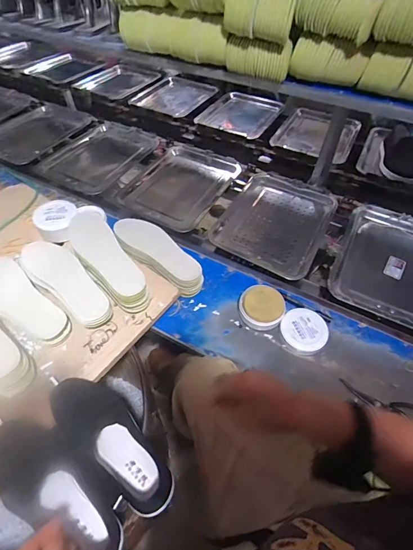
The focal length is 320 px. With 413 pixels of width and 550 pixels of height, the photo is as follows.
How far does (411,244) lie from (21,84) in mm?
1818

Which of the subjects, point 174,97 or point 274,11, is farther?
point 174,97

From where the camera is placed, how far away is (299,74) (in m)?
0.64

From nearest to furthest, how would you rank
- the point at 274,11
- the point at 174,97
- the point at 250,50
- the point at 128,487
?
1. the point at 128,487
2. the point at 274,11
3. the point at 250,50
4. the point at 174,97

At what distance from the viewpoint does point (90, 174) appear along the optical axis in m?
1.23

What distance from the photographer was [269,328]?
715mm

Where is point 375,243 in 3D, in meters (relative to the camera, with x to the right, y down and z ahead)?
(0.474, -0.088, 0.893)

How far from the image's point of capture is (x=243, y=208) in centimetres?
96.1

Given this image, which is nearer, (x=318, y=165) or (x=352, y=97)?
(x=352, y=97)

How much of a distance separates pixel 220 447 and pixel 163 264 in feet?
1.28

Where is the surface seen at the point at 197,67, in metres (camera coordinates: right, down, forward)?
(-0.020, -0.477, 0.729)

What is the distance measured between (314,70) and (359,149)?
739 millimetres

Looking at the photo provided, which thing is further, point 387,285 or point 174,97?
point 174,97

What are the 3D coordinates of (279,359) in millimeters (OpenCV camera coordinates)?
(155, 180, 677)

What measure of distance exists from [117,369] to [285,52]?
941mm

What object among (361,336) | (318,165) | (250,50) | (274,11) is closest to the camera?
(274,11)

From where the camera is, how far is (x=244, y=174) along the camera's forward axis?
3.511 feet

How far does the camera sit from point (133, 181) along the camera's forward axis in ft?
3.67

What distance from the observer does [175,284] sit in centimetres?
73.2

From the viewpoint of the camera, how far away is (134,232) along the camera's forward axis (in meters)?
0.78

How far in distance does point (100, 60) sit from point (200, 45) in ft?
4.22

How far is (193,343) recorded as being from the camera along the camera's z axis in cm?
69.3

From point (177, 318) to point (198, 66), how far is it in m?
0.58
